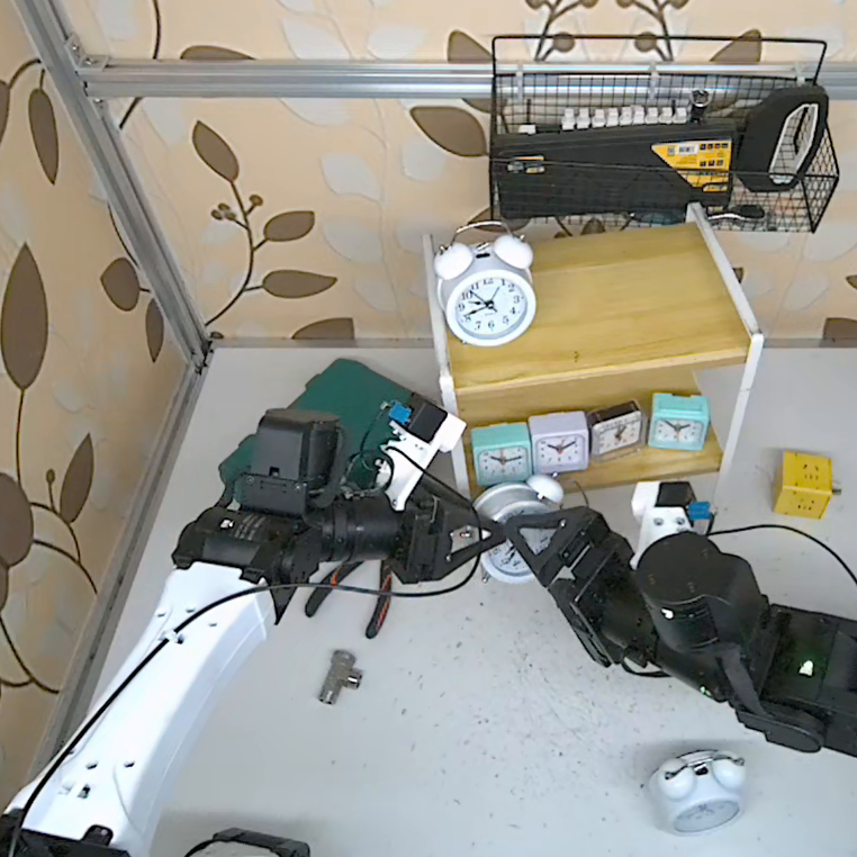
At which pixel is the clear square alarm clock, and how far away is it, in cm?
(614, 432), 87.6 cm
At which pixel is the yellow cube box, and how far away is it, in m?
(805, 480), 1.010 m
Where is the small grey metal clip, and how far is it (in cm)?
(342, 671), 89.9 cm
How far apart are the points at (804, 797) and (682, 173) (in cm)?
64.6
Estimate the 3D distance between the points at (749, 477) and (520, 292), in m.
0.491
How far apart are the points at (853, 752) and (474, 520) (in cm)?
33.5
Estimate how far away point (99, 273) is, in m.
1.029
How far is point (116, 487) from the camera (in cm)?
102.1
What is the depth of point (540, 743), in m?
0.866
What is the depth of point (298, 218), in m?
1.098
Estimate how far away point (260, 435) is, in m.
0.610
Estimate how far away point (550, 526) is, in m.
0.646
